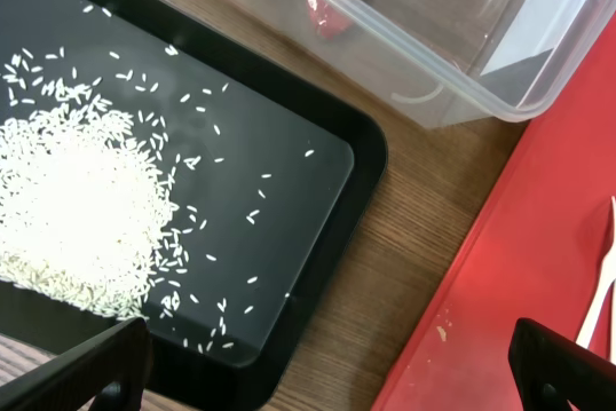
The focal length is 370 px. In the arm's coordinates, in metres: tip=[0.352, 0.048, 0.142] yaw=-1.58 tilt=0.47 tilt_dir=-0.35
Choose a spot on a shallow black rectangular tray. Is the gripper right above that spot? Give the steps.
Shallow black rectangular tray: at (212, 381)
Spot straight below the gripper: (294, 254)
Offset right in the picture ≈ -0.050 m
Offset up in the picture ≈ -0.074 m
Picture right, in the arm's axes = (cos(yaw), sin(yaw)) = (cos(-1.58), sin(-1.58)) = (-0.009, -1.000)
Picture up, in the arm's axes = (-sin(yaw), cos(yaw)) = (1.000, -0.009)
Move = offset right × picture right + offset up × picture up = -0.050 × (-0.009, -1.000) + (-0.074) × (1.000, -0.009) = (-0.074, 0.051) m
Target = tip + move = (0.352, 0.048) + (-0.074, 0.051) = (0.278, 0.099) m
Distance to move = √((-0.074)² + 0.051²) = 0.090 m
Lined up (within 0.02 m)? 0.090 ≥ 0.02, so no
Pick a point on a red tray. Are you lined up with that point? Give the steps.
Red tray: at (611, 145)
Spot straight below the gripper: (294, 254)
Offset right in the picture ≈ 0.241 m
Offset up in the picture ≈ 0.079 m
Picture right, in the arm's axes = (cos(yaw), sin(yaw)) = (cos(-1.58), sin(-1.58)) = (-0.009, -1.000)
Picture up, in the arm's axes = (-sin(yaw), cos(yaw)) = (1.000, -0.009)
Move = offset right × picture right + offset up × picture up = 0.241 × (-0.009, -1.000) + 0.079 × (1.000, -0.009) = (0.077, -0.242) m
Target = tip + move = (0.352, 0.048) + (0.077, -0.242) = (0.429, -0.194) m
Distance to move = √(0.077² + (-0.242)²) = 0.254 m
Lined up (within 0.02 m)? 0.254 ≥ 0.02, so no
